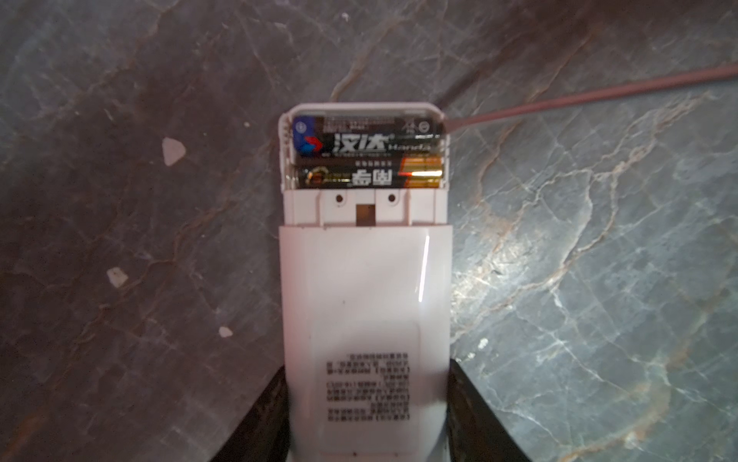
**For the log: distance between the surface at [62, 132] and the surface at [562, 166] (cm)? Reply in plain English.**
From the surface at [62, 132] to the surface at [562, 166] it is 17.5 cm.

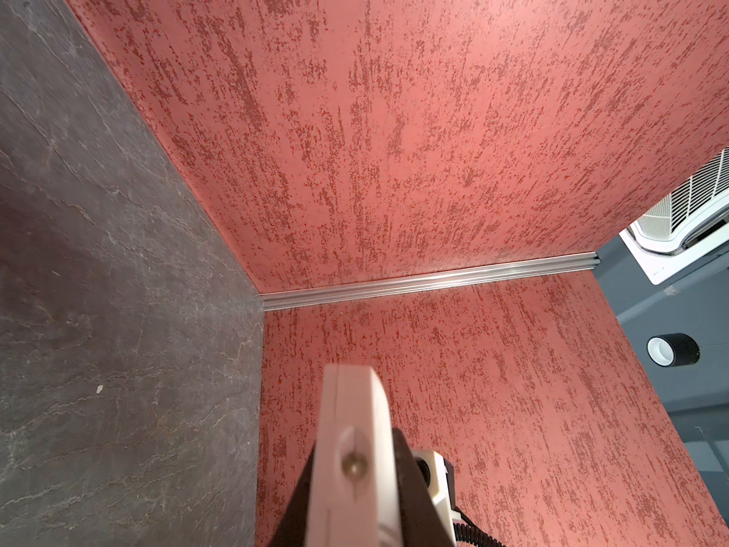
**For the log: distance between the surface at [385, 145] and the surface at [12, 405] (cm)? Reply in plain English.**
From the surface at [385, 145] to the surface at [12, 405] it is 46.1 cm.

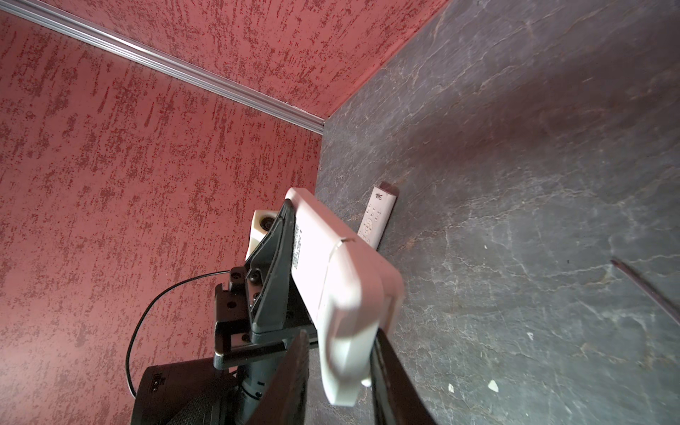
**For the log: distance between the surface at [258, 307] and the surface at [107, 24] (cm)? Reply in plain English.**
From the surface at [258, 307] to the surface at [107, 24] it is 73.1 cm.

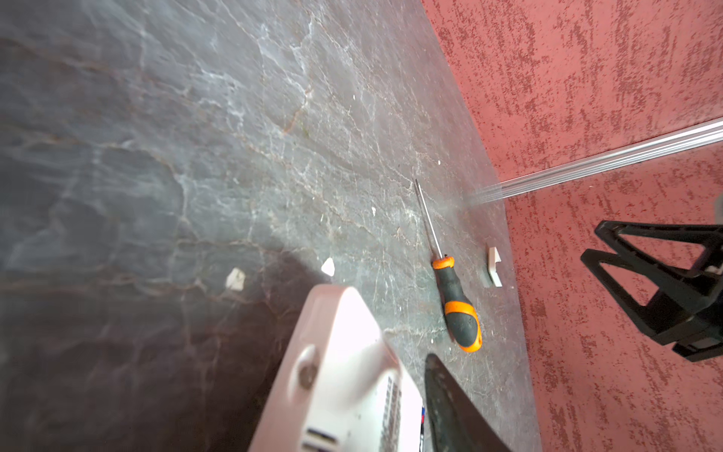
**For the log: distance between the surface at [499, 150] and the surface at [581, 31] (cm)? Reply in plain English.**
From the surface at [499, 150] to the surface at [581, 31] it is 27.1 cm.

